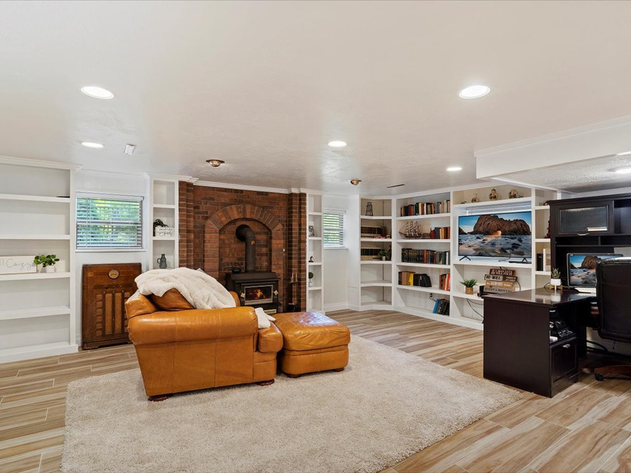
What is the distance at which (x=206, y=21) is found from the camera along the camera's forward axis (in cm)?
150

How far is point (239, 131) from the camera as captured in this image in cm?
297

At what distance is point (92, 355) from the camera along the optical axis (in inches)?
166

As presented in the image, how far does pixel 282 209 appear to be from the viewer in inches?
245

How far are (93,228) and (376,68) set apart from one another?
4366 mm

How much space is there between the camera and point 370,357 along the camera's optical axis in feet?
13.3

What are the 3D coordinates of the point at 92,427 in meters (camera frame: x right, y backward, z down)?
(-1.54, -2.52, 1.32)

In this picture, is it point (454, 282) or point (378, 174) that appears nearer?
point (378, 174)

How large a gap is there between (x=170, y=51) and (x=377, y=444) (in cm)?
252

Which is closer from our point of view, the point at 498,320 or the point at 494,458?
the point at 494,458

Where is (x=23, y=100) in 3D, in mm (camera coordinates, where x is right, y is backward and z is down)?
(-1869, -2350, -875)

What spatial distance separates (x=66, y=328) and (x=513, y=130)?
5.28 m

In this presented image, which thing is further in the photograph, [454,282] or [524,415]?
[454,282]

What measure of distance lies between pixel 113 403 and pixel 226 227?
3230 millimetres

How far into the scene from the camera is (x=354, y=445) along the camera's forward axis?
2.29 meters

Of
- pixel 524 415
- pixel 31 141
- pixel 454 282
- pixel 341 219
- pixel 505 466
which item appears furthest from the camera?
pixel 341 219

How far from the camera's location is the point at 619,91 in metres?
2.13

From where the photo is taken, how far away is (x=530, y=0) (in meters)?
1.35

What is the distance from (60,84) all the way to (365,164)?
2903 millimetres

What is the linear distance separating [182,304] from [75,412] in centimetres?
107

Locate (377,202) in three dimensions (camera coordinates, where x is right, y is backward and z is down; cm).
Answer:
(125, -732, -69)

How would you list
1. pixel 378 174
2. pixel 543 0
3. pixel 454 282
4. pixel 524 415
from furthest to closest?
pixel 454 282 > pixel 378 174 > pixel 524 415 > pixel 543 0

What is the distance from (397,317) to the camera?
20.7 ft
